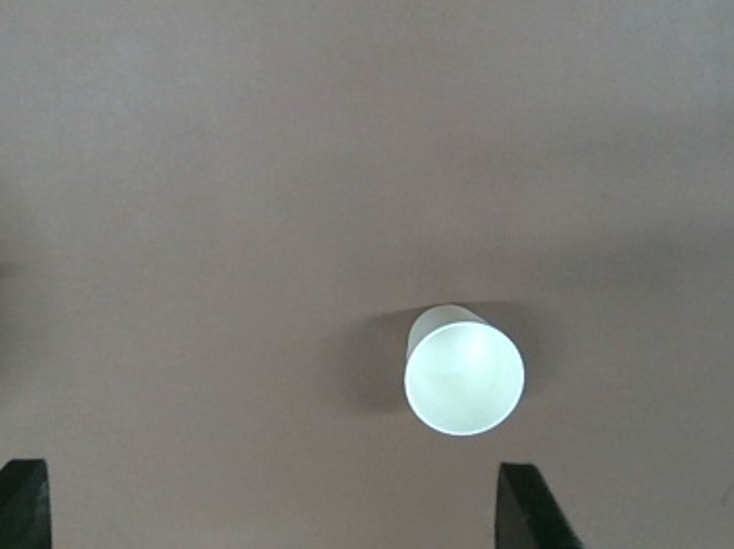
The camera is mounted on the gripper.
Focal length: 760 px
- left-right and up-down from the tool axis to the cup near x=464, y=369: 10.4 centimeters right, 6.8 centimeters down
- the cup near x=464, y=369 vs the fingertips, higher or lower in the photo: higher
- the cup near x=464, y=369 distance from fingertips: 35.5 centimeters
